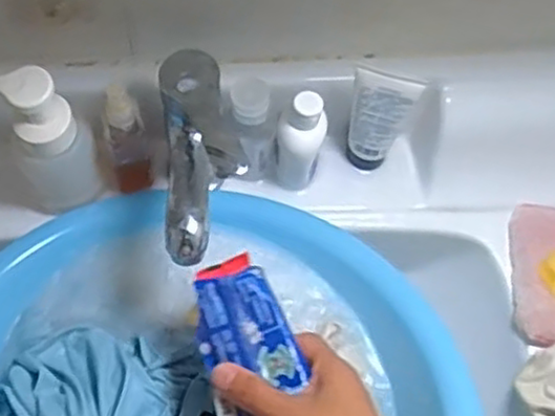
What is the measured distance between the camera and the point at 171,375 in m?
0.55

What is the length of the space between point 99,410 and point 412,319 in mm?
234

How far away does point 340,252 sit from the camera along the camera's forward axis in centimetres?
61.1

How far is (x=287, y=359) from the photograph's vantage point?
0.49m

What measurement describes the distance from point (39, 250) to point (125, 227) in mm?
74

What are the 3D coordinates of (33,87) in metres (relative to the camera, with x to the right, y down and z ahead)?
(-0.172, -0.084, 0.491)

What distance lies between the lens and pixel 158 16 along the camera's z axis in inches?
21.98

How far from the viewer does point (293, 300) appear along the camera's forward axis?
608 mm

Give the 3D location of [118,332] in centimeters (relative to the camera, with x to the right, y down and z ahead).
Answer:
(-12.8, 9.7, 58.4)

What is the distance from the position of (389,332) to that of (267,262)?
0.11m

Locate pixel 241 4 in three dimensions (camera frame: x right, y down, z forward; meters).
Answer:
(-0.029, -0.160, 0.563)

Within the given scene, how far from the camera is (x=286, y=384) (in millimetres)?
486

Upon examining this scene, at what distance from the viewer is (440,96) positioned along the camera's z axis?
622 millimetres

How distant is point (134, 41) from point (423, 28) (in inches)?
9.26

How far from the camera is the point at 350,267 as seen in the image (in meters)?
0.61

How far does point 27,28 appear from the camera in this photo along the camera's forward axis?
0.54 meters
